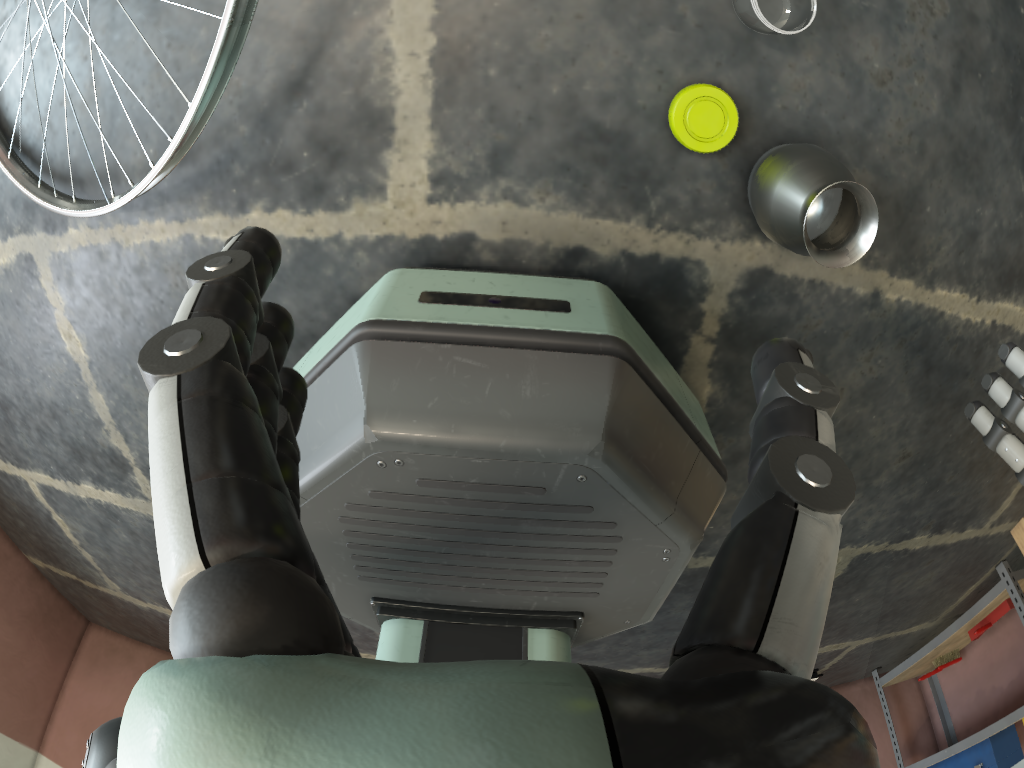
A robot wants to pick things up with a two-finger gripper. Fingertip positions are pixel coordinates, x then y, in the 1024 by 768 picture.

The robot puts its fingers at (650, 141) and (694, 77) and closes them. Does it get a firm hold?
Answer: No

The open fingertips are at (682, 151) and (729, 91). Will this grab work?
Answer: Yes

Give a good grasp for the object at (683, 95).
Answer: [[686, 155], [717, 79]]

